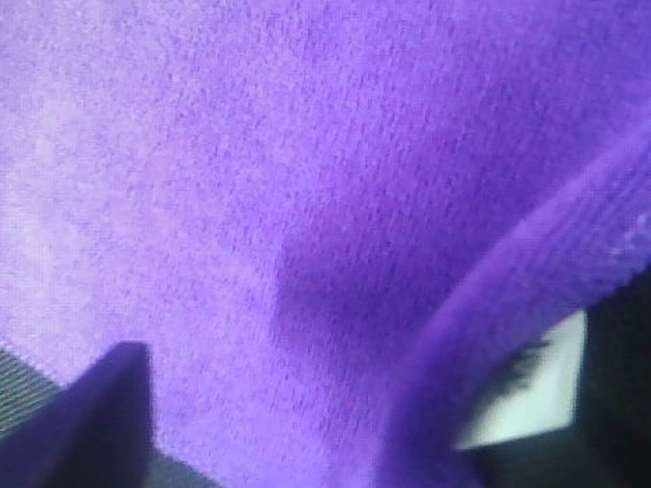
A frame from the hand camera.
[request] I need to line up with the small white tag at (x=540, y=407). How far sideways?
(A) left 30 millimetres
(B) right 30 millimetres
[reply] B
